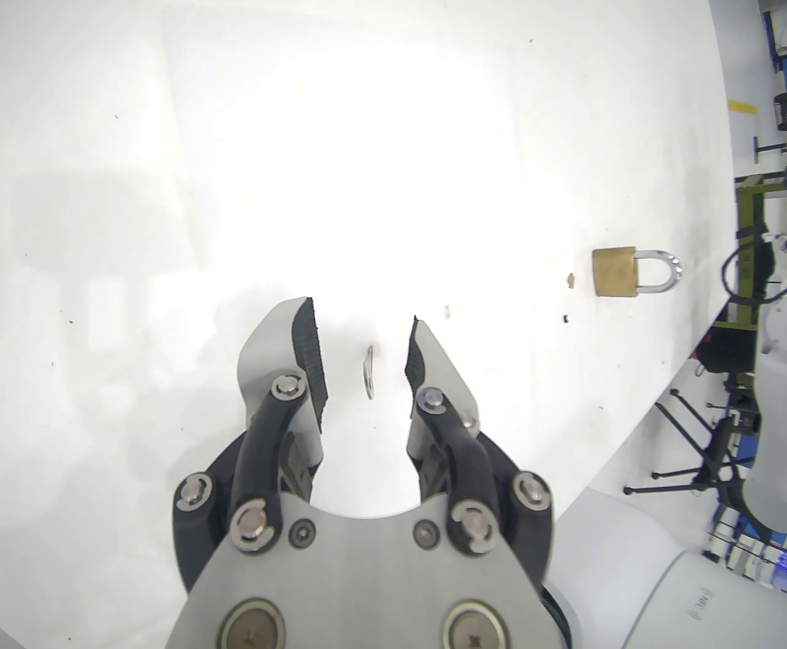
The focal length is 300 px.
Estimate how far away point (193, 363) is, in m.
0.128
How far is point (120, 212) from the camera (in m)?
0.109
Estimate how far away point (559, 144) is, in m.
0.223
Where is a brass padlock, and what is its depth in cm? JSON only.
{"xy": [616, 271], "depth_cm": 25.1}
